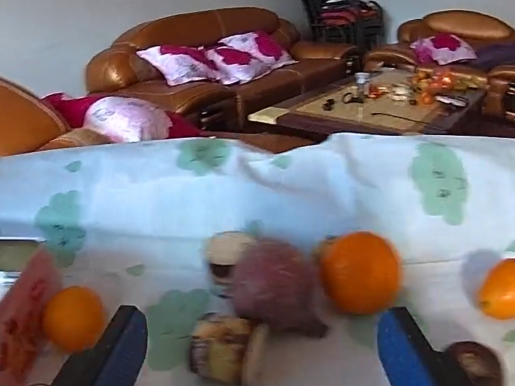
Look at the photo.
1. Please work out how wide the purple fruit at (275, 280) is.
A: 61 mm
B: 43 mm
B
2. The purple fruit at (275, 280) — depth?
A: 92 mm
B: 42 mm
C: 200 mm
C
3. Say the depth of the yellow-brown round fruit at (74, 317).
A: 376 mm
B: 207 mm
B
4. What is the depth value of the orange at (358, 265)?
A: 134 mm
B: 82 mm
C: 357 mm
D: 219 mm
D
